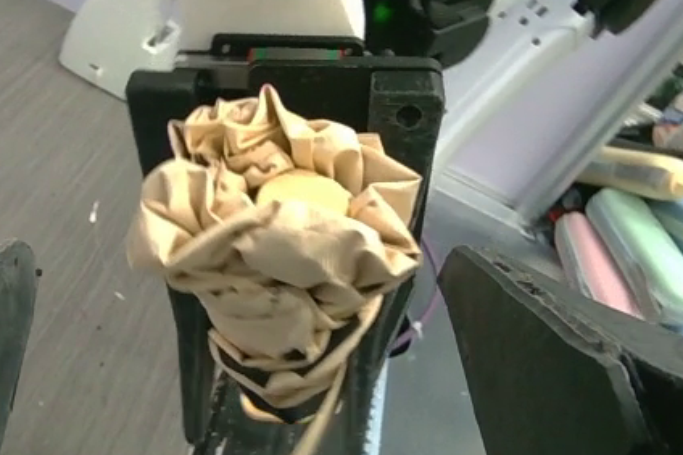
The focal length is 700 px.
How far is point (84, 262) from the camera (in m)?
0.562
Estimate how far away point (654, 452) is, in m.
0.074
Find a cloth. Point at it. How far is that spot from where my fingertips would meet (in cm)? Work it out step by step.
Where the fingertips would meet: pixel (253, 254), depth ≈ 14.9 cm
Cloth: pixel (290, 267), depth ≈ 15.5 cm
Ahead = object depth - fingertip depth = 15.5 - 14.9 = 0.6 cm
Right of the fingertips ≈ 0.8 cm
Down from the fingertips ≈ 0.4 cm
Straight-line distance = √(ahead² + right² + down²) = √(0.6² + 0.8² + 0.4²) = 1.1 cm
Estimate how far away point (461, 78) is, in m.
0.516
